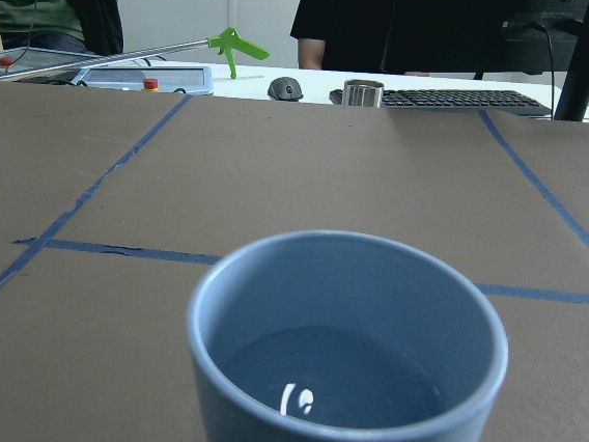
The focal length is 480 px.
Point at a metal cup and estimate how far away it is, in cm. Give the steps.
Location: (364, 92)
Edge pixels: (342, 92), (382, 94)
Apparent size = sqrt((382 - 342)^2 + (94 - 92)^2) = 40 px
Physical size ≈ 5.6 cm
Distance from the camera = focal length * physical size / apparent size = 480 * 5.6 / 40 = 67.2 cm
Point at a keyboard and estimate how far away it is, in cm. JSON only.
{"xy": [443, 97], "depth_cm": 103.8}
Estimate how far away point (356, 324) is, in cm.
16.3
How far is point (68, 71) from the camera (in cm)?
105.6
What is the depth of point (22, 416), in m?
0.214
